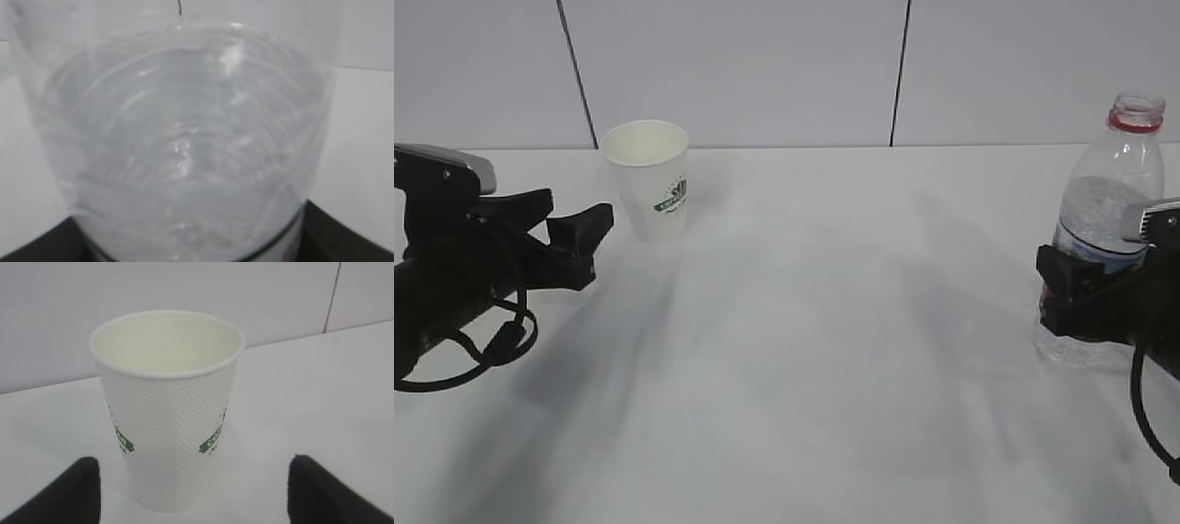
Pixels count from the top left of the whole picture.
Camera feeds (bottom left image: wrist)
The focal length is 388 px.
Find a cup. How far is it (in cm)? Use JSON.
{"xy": [169, 411], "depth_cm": 22.2}
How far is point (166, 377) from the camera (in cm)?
20.6
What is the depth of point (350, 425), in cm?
38.7
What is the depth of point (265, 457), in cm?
33.6
